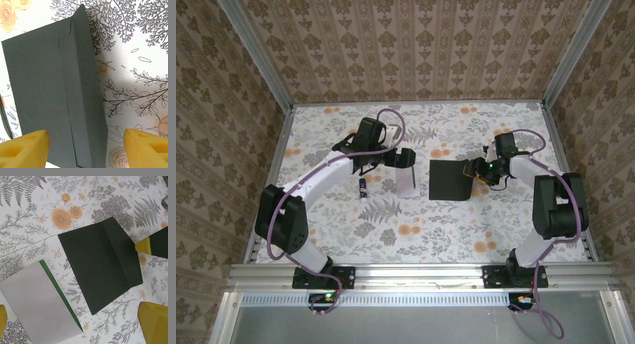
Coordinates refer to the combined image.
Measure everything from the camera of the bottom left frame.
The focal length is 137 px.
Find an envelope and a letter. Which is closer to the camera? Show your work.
Envelope: at (98, 268), depth ≈ 29.6 cm
Letter: at (35, 306), depth ≈ 20.4 cm
Compare the depths: 20.4 < 29.6
Closer to the camera: letter
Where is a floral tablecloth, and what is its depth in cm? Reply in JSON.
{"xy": [7, 228], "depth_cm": 23.7}
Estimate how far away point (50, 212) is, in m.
0.278
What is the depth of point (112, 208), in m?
0.357
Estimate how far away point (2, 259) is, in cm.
22.3
